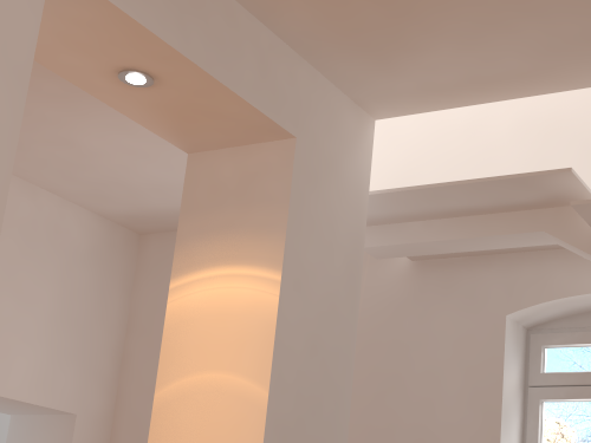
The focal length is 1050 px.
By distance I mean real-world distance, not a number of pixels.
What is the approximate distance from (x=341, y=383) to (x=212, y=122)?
1.37m

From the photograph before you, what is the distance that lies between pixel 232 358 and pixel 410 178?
2.52 meters

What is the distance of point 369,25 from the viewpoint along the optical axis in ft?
15.3

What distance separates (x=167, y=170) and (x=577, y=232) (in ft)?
8.58

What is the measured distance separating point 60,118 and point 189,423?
2149 millimetres

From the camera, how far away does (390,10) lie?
14.8 feet

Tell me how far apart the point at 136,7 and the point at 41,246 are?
3407 millimetres

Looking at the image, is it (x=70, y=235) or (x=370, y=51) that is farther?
(x=70, y=235)

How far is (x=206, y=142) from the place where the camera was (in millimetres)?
5074

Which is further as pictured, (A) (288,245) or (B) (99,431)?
(B) (99,431)

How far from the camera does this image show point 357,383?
652 centimetres

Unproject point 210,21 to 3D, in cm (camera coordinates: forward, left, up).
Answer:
(443, 34, 82)

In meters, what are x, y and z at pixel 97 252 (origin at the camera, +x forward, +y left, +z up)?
(7.56, 1.38, -0.22)

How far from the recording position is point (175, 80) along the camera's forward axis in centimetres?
448

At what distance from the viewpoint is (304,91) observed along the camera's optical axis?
5.00 metres

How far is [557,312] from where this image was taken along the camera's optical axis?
6.19 meters

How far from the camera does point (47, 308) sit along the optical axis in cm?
711

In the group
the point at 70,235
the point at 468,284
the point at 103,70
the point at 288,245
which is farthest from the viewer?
the point at 70,235

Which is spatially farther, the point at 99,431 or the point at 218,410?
the point at 99,431

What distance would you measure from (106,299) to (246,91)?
11.1 feet

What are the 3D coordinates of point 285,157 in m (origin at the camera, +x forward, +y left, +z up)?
(4.90, 0.04, 0.29)

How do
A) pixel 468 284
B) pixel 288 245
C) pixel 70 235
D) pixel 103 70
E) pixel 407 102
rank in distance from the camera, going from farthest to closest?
pixel 70 235 > pixel 468 284 > pixel 407 102 > pixel 288 245 > pixel 103 70

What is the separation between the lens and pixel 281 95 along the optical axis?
4.83 metres
